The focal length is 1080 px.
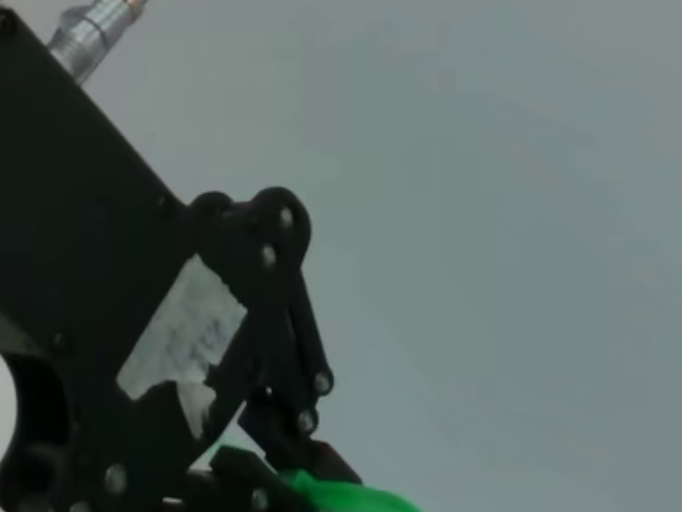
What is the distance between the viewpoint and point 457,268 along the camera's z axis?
1.537 ft

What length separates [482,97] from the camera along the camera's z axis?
463 millimetres

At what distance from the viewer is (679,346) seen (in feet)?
1.421

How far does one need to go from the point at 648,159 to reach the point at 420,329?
118 mm

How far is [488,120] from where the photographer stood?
462 mm

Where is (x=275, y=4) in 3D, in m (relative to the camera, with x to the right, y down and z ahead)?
(-0.030, -0.117, 0.497)

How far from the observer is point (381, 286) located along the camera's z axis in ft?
1.580

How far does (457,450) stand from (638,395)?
3.12 inches

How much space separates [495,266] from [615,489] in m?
0.101

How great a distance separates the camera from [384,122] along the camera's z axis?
479 millimetres

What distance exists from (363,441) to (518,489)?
0.071m

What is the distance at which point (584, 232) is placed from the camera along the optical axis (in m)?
0.448

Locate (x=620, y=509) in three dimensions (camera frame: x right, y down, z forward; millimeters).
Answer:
(111, 101, 443)

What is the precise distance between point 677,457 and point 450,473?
0.306 ft

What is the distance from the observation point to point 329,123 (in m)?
0.490

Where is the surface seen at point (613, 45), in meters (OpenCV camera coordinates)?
(0.109, -0.085, 0.443)

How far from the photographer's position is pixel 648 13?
1.437 ft

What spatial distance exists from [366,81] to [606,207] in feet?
0.386
